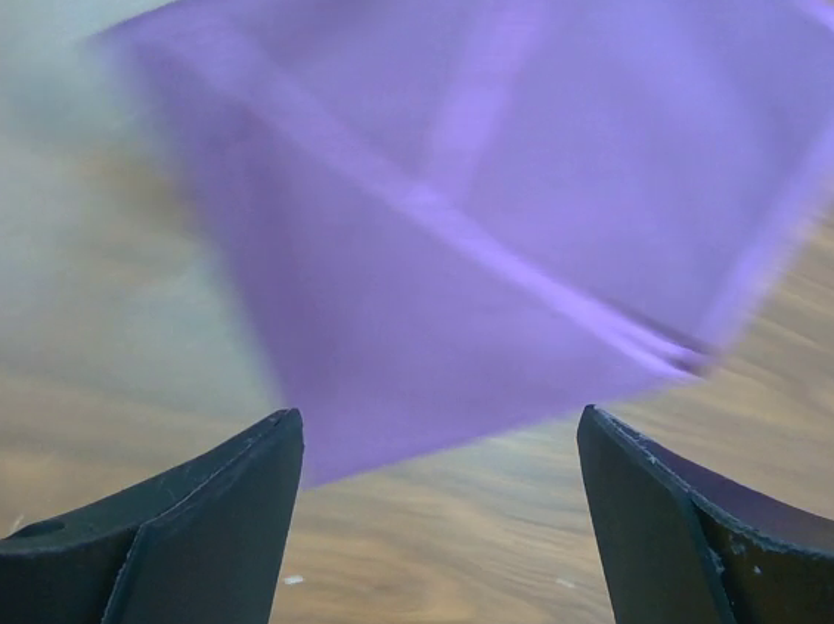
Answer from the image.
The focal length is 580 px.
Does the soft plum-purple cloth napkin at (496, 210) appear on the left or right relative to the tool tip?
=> Right.
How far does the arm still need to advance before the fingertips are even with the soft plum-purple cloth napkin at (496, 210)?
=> 15.0 centimetres.
